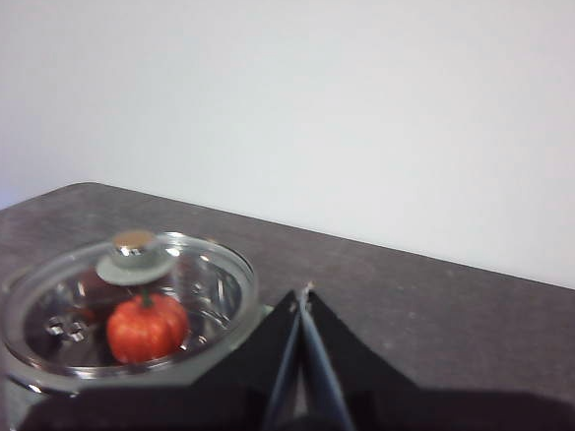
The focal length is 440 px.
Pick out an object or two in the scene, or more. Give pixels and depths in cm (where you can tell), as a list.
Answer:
- lid [126,286]
- orange pumpkin [147,327]: 45.7 cm
- pot [18,395]: 37.0 cm

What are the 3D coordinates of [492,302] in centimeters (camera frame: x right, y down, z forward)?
(32.3, 13.7, 69.1)

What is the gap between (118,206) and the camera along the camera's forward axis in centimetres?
98.6

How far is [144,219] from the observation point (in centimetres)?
92.6

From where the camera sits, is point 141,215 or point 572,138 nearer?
point 572,138

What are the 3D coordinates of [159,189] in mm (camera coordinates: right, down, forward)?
(-293, -60, 1033)

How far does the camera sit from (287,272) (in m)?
0.76

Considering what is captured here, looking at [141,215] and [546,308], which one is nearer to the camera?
[546,308]

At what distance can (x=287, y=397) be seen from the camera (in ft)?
0.33

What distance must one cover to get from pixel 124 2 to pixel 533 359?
0.93 m

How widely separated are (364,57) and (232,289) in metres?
0.47

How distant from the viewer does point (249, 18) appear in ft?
2.60

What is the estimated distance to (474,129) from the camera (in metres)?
0.72

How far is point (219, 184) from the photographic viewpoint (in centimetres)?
96.4

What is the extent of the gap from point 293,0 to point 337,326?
75.7 centimetres

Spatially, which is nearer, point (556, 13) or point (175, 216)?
point (556, 13)

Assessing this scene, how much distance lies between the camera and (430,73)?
0.71 metres

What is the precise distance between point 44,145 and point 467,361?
1.05 m
